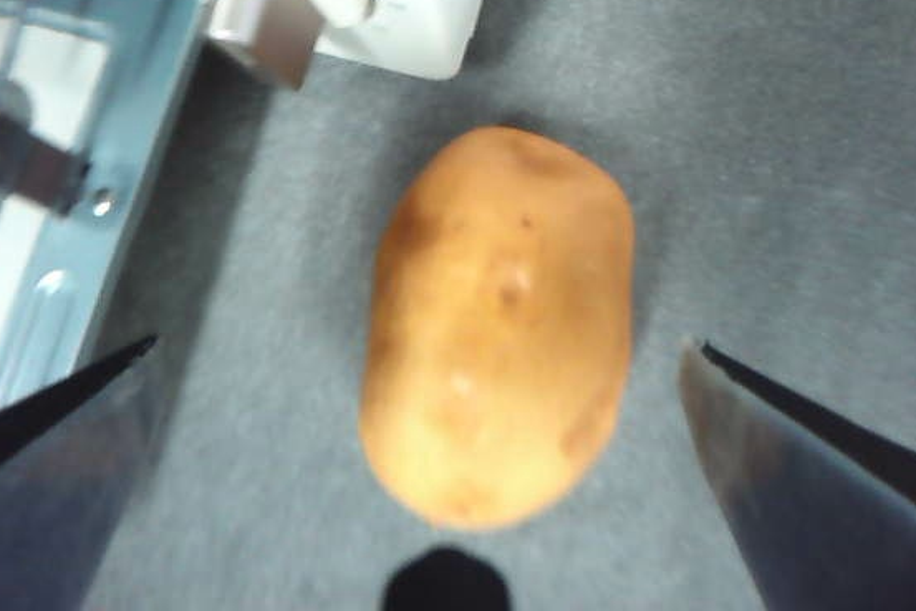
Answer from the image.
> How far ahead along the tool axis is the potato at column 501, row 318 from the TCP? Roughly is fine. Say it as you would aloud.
three centimetres
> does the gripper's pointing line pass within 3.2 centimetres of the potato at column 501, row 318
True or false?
true
